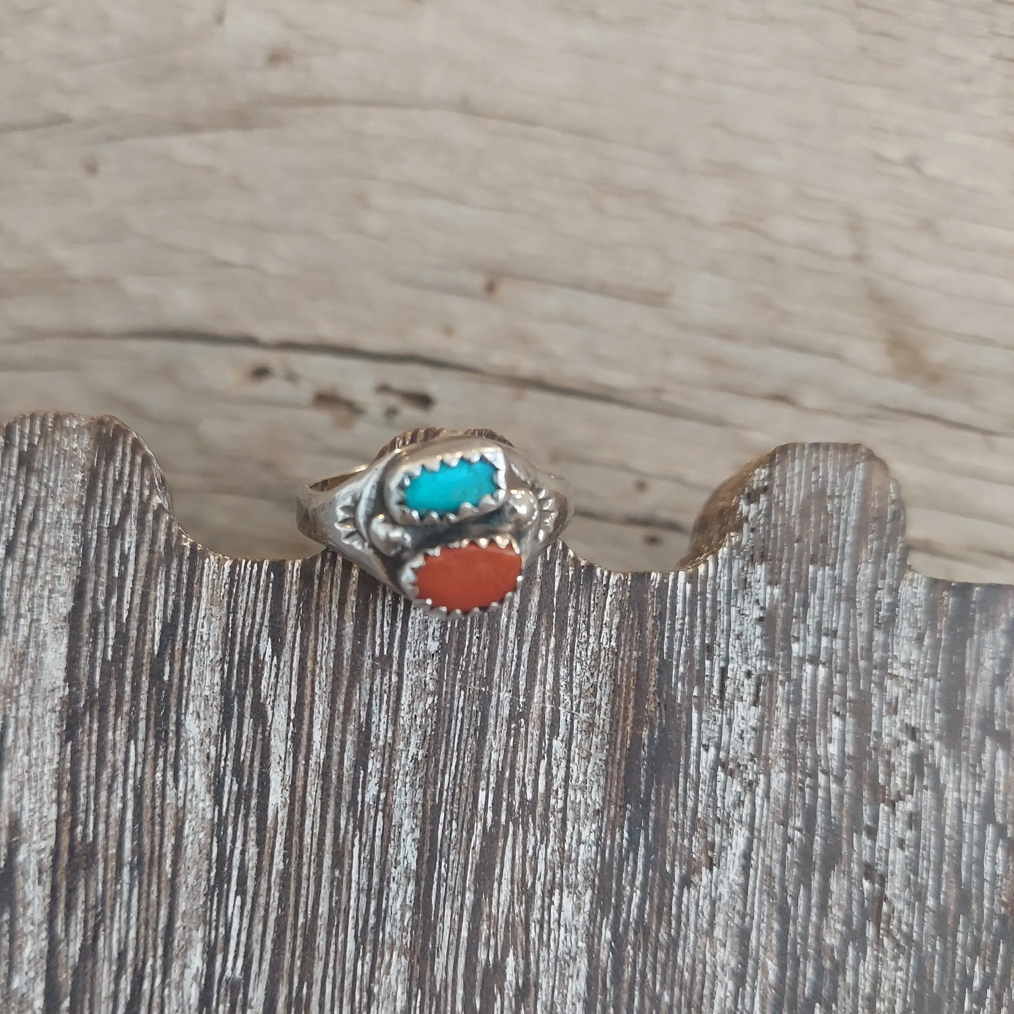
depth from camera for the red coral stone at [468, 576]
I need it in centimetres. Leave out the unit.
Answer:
10.9
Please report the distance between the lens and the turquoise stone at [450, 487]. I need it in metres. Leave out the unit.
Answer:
0.108
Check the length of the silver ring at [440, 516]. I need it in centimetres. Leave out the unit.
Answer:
2.0
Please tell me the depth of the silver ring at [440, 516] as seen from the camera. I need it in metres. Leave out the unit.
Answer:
0.108
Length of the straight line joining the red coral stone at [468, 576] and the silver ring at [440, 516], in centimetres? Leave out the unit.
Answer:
0.5
